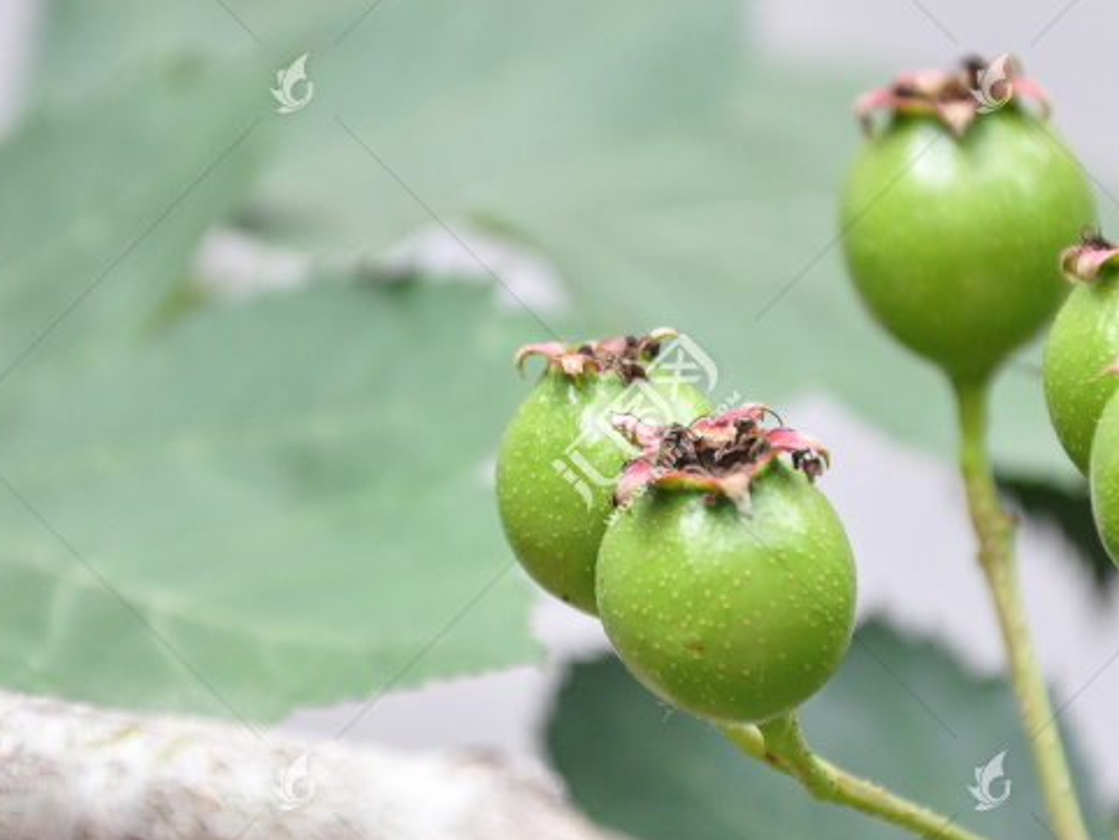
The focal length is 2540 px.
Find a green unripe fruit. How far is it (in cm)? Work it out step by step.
Position in the image: (962, 216)
Endpoints: (962, 384), (966, 61)
Apparent size = √((966 − 962)² + (384 − 61)²) = 323 px
True size ≈ 1.8 cm
Depth = focal length × true size / apparent size = 2540 × 1.8 / 323 = 14.2 cm
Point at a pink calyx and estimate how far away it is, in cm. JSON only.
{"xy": [713, 453], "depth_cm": 11.9}
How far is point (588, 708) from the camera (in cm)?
17.7
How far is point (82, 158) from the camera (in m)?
0.195
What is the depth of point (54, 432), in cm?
18.4
